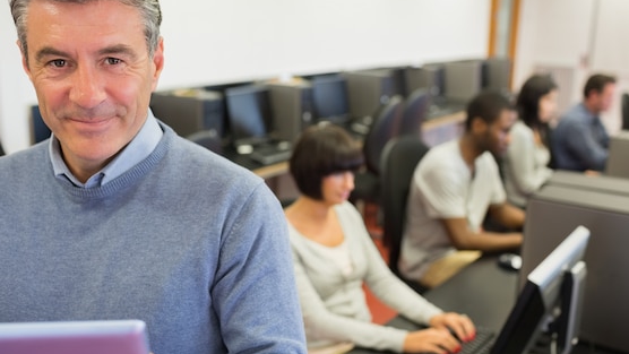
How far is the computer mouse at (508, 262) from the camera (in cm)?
230.9
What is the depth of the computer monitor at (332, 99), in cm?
505.5
